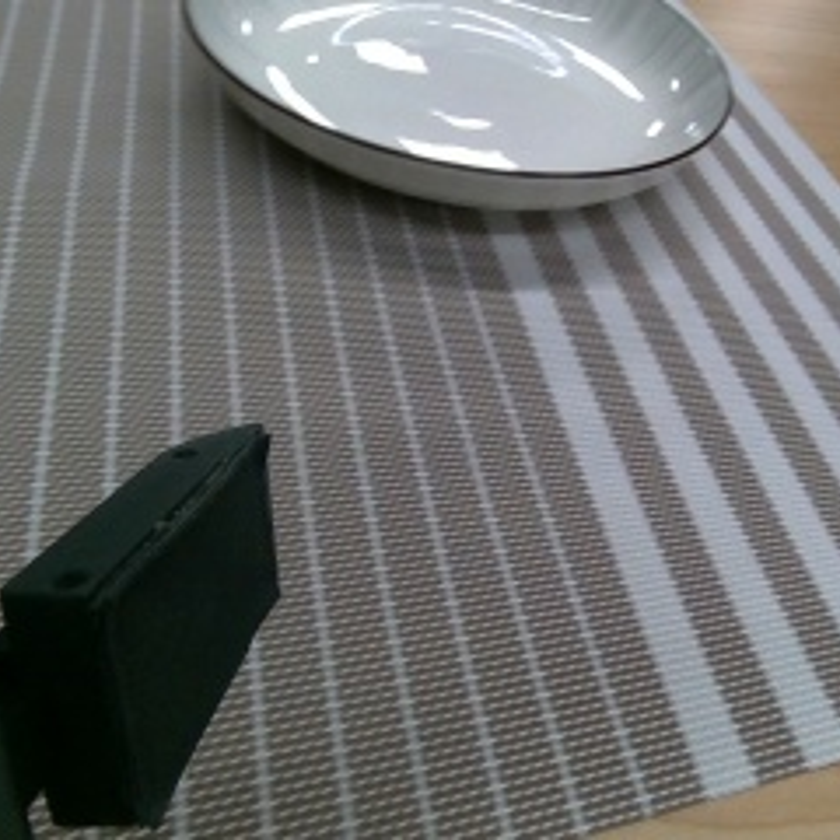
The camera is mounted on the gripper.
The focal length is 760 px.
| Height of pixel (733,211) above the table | 0 cm |
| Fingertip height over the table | 5 cm |
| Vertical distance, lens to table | 14 cm |
